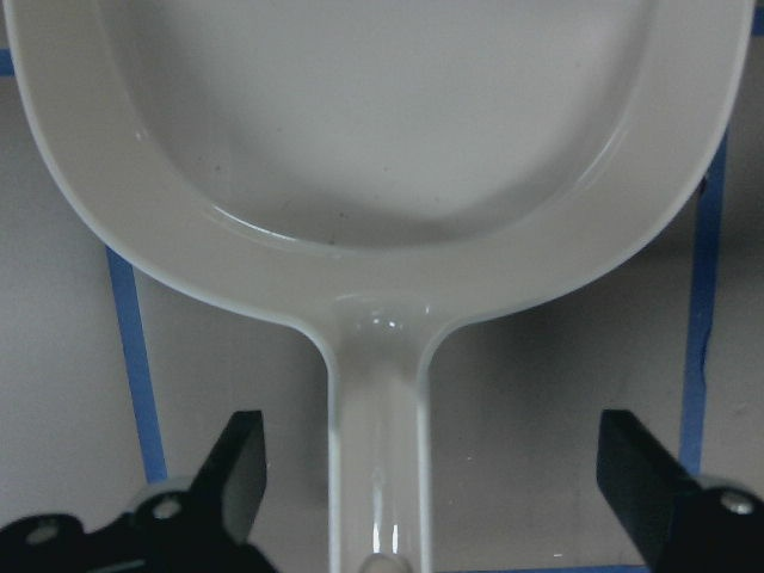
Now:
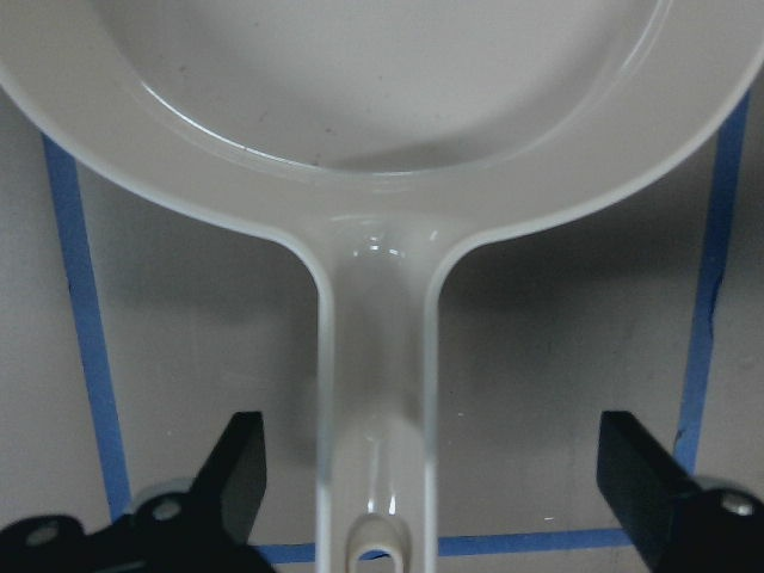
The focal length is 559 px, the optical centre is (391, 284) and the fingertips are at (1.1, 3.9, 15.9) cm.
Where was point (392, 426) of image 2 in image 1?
[393, 475]
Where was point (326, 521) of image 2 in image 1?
[337, 561]
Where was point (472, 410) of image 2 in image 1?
[479, 454]
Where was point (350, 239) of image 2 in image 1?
[354, 314]
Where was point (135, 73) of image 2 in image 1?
[178, 174]
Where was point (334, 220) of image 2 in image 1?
[340, 298]
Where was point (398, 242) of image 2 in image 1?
[397, 316]
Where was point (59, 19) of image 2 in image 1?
[115, 135]
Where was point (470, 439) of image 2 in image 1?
[480, 481]
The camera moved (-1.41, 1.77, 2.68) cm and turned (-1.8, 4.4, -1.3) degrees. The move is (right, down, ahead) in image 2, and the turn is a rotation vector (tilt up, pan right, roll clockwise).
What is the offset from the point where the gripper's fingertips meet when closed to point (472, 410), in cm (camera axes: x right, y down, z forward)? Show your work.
Same point in image 1: (479, 454)
Lens distortion: small
With the camera's turn undone = (479, 454) rotated by (1.8, -4.4, 1.3) degrees = (431, 435)
Disparity in x = 431 − 472 = -41 px
Pixels from centre = 431 − 391 = 40 px
Depth = (focal length × move right − pixels from centre × move ahead) ÷ disparity = (559 × (-1.41) − 40 × 2.68) ÷ (-41) = (-788.19 − 107.2) ÷ (-41) = -895.39 ÷ (-41) = 21.8 cm
Right of the camera = (x − centre x) × depth ÷ focal length = (472 − 391) × 21.8 ÷ 559 = 3.2 cm
Down from the camera = (y − centre y) × depth ÷ focal length = (410 − 284) × 21.8 ÷ 559 = 4.9 cm
Offset = (right, down, depth) − fingertips = (3.2, 4.9, 21.8) − (1.1, 3.9, 15.9) = (2.1, 1.0, 5.9) cm
Between the fingers? no
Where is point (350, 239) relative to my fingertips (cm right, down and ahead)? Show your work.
Same point in image 1: (354, 314)
Lens distortion: small
With the camera's turn undone = (354, 314) rotated by (1.8, -4.4, 1.3) degrees = (310, 295)
Disparity in y = 295 − 239 = 56 px
Pixels from centre = 295 − 284 = 11 px
Depth = (focal length × move down − pixels from centre × move ahead) ÷ disparity = (559 × 1.77 − 11 × 2.68) ÷ 56 = (989.43 − 29.48) ÷ 56 = 959.95 ÷ 56 = 17.1 cm
Right of the camera = (x − centre x) × depth ÷ focal length = (350 − 391) × 17.1 ÷ 559 = -1.3 cm
Down from the camera = (y − centre y) × depth ÷ focal length = (239 − 284) × 17.1 ÷ 559 = -1.4 cm
Offset = (right, down, depth) − fingertips = (-1.3, -1.4, 17.1) − (1.1, 3.9, 15.9) = (-2.4, -5.3, 1.2) cm
Between the fingers? no
